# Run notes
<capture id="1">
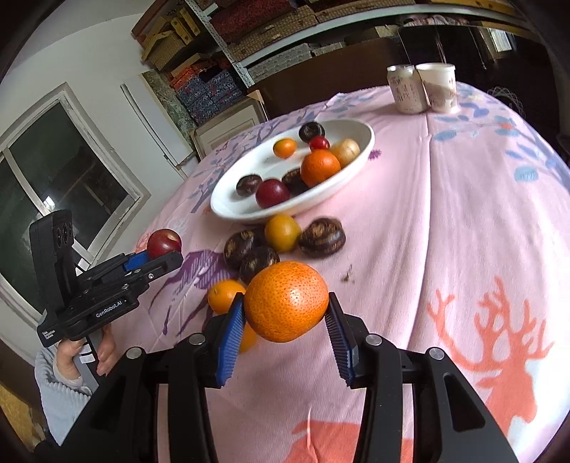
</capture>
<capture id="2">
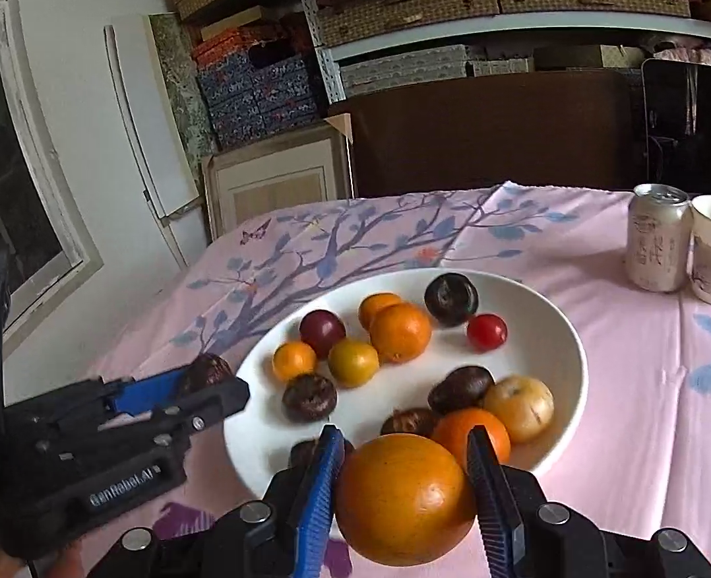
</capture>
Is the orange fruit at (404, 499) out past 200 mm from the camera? no
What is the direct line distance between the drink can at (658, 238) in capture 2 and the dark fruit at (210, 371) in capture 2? 355 mm
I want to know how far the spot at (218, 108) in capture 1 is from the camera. 1317 mm
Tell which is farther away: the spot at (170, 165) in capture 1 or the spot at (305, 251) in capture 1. the spot at (170, 165) in capture 1
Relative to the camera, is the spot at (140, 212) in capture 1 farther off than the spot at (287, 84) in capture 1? yes
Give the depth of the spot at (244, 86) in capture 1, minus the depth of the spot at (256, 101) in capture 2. -272 mm
